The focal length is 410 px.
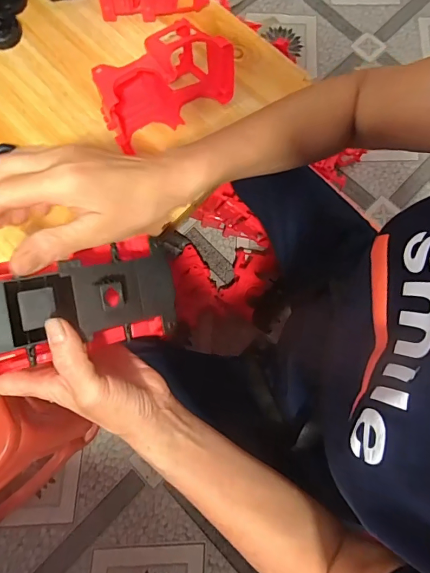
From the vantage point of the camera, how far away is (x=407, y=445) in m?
0.23

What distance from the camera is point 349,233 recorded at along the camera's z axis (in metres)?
0.59

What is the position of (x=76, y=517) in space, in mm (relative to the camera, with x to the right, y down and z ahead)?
(-286, 470, 859)

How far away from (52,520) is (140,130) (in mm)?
805

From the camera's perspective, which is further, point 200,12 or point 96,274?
point 200,12

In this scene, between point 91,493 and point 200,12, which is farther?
point 91,493

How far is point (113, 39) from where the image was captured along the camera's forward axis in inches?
19.53

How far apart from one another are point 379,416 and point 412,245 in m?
0.11

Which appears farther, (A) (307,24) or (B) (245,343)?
(A) (307,24)

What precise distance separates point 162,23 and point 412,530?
57.6 centimetres

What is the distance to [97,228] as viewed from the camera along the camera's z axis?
25.8 cm

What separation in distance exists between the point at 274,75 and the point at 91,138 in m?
0.25

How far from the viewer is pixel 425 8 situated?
124.4 cm

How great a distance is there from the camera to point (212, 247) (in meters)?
1.01

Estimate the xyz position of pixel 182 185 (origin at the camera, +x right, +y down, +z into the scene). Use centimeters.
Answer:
(-2.3, -7.2, 28.2)

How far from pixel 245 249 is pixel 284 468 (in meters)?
0.65

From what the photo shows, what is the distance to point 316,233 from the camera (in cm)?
58.9

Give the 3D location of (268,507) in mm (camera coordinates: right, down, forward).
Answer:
(42, 174, 342)

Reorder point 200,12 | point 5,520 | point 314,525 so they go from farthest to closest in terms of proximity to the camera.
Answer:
1. point 5,520
2. point 200,12
3. point 314,525

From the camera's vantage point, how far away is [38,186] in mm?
241

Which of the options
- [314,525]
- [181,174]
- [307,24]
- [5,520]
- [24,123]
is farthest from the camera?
[307,24]

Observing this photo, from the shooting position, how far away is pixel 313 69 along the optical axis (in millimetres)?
1166

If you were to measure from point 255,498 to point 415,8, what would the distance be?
1.49 meters
